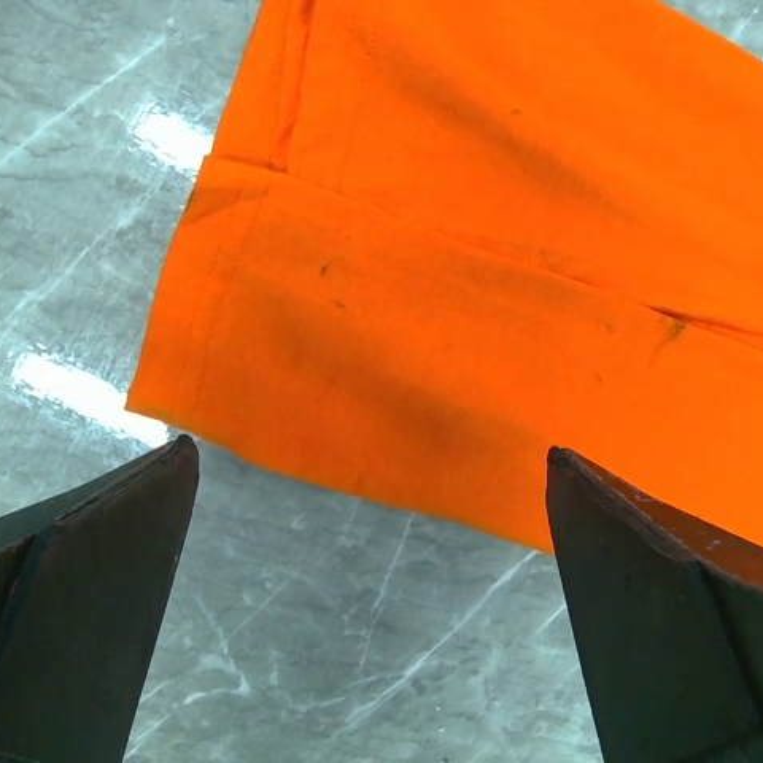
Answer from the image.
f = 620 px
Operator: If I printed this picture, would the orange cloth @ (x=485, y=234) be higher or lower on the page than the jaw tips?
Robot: Higher.
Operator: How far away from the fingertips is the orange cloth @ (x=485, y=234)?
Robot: 11.1 cm.
